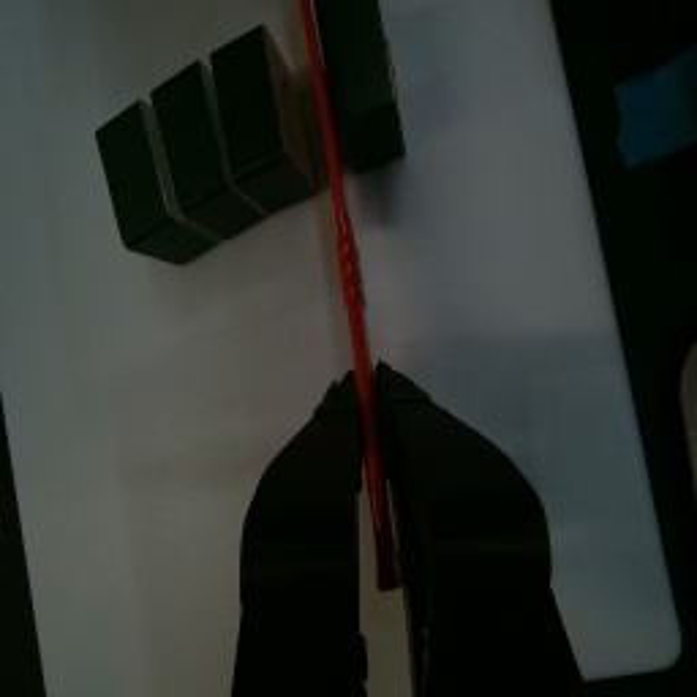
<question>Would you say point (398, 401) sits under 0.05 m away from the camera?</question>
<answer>No</answer>
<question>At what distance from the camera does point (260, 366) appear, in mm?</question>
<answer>Maybe 185 mm.</answer>
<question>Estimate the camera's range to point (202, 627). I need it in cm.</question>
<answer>It's about 19.2 cm away.</answer>
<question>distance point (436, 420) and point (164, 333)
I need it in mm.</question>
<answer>They're about 140 mm apart.</answer>
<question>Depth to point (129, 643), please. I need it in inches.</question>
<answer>Somewhere near 7.9 in.</answer>
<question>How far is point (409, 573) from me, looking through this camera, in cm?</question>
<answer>Depth: 10.6 cm.</answer>
